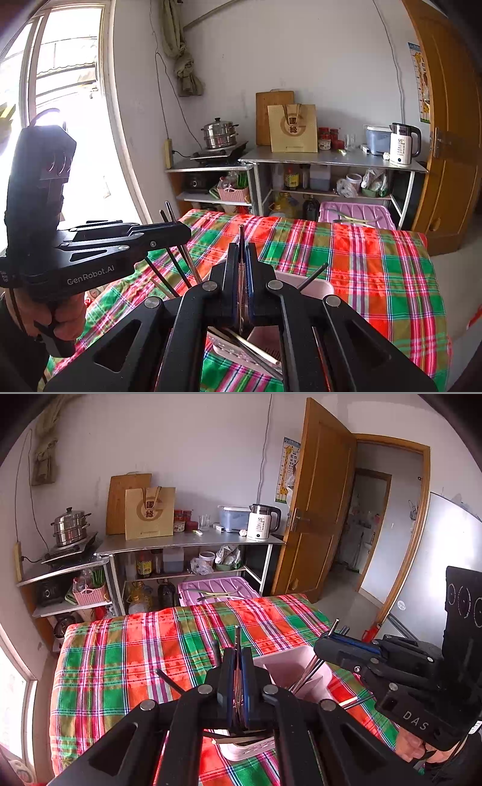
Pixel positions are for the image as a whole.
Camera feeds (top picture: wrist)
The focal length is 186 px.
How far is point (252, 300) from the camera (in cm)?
7.4
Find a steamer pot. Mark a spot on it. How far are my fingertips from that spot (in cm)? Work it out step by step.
Where the fingertips would meet: pixel (241, 253), depth ≈ 12.9 cm
Steamer pot: pixel (220, 132), depth ≈ 127.0 cm
Ahead = object depth - fingertip depth = 127.0 - 12.9 = 114.1 cm
Right of the fingertips ≈ -14.0 cm
Down from the fingertips ≈ -53.5 cm
Total distance = √(ahead² + right² + down²) = √(114.1² + (-14.0)² + (-53.5)²) = 126.8 cm
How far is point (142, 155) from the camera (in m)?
1.20
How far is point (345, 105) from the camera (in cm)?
107.9
